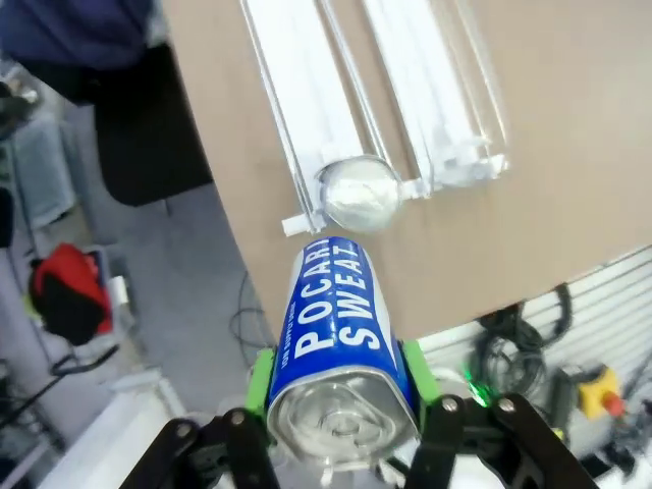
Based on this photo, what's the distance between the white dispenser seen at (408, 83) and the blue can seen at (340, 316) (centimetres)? 30
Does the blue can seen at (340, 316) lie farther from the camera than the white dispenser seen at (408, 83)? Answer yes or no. no
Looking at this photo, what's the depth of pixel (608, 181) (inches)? 14
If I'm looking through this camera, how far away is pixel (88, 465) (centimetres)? 95
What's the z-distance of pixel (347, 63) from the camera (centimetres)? 34
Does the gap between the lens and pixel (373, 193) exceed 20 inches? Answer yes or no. no
